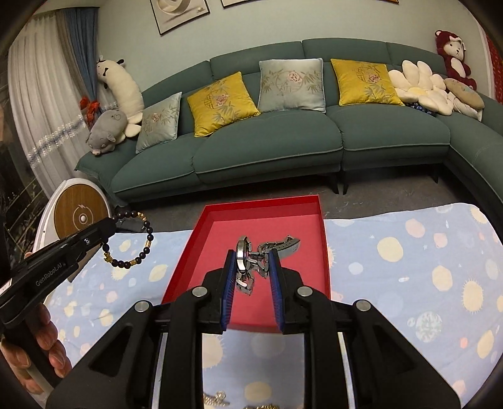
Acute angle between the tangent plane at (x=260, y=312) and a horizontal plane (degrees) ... 1
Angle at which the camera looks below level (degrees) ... 37
